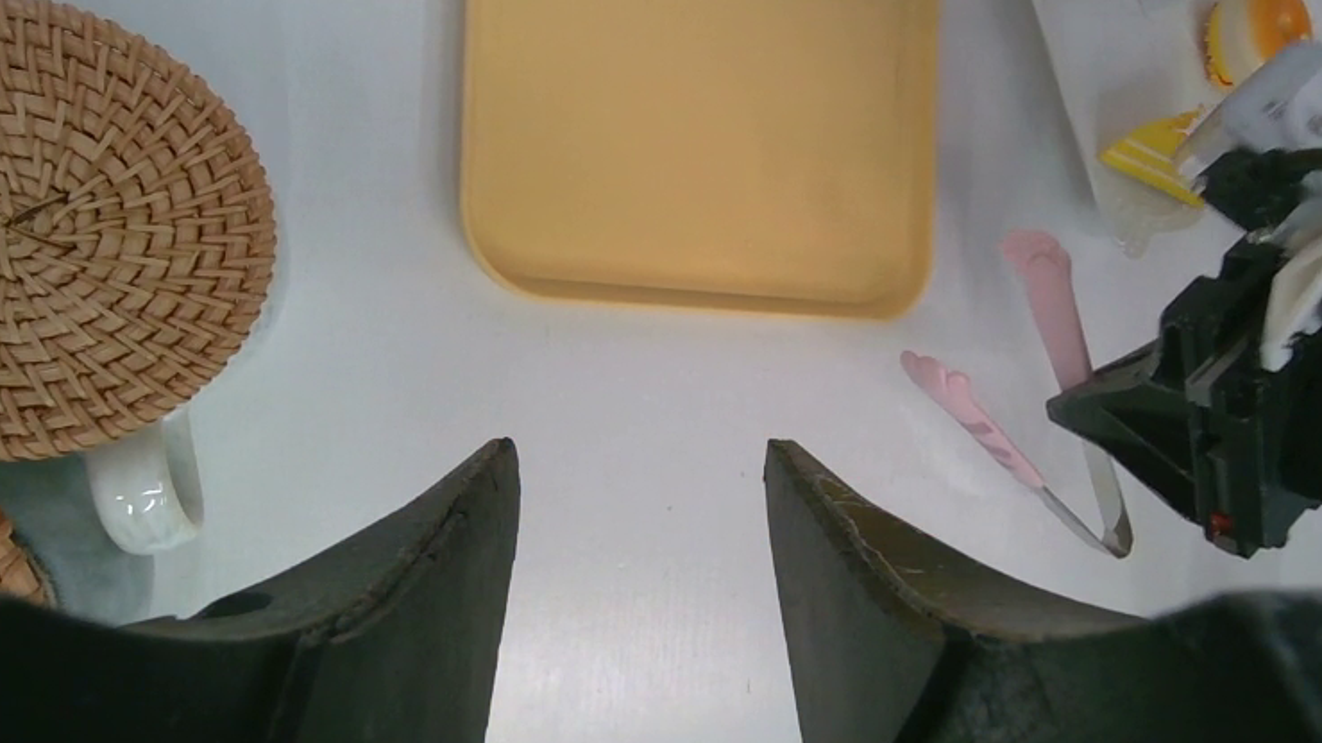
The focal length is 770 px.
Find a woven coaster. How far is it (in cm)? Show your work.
Location: (84, 228)
Edges: (81, 11), (81, 448)
Size in pixels = 448 − 11 = 437 px
Actual size ≈ 9.6 cm
Distance from the camera = focal length × actual size ÷ size in pixels = 770 × 9.6 ÷ 437 = 16.9 cm
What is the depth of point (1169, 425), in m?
0.28
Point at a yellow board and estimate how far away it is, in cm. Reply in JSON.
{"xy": [700, 119], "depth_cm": 32.8}
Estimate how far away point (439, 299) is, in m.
0.29
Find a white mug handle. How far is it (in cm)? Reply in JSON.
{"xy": [142, 468], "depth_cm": 18.4}
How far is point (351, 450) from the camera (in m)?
0.27
